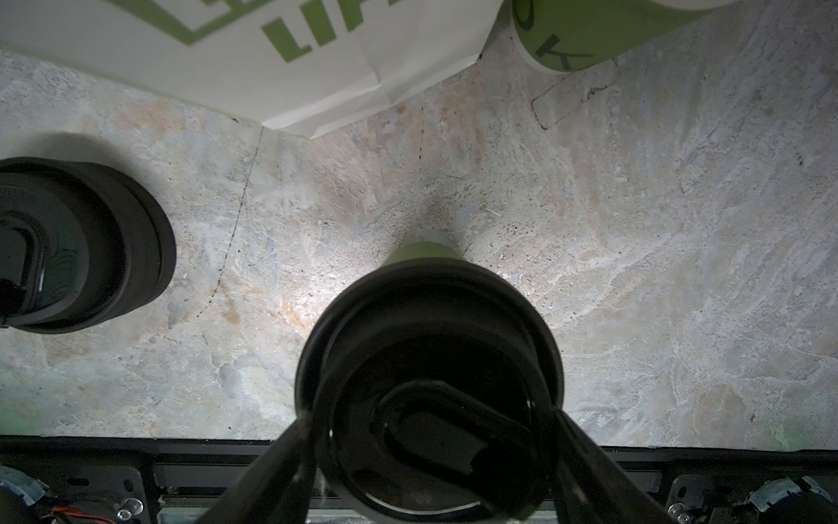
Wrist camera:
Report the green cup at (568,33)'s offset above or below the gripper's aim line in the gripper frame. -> Up 11.3 centimeters
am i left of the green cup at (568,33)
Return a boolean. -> True
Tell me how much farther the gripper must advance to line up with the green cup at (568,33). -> Approx. 9.6 centimeters
